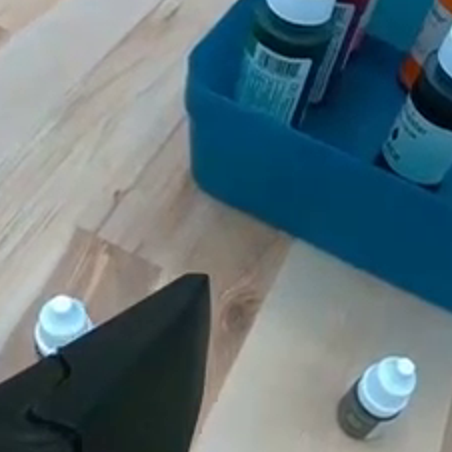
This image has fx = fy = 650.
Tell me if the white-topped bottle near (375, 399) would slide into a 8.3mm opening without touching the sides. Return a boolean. False
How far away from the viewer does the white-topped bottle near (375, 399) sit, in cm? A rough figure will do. 23cm.
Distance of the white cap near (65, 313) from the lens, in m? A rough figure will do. 0.21m.
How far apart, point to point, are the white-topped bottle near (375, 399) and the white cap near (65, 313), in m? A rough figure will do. 0.11m.
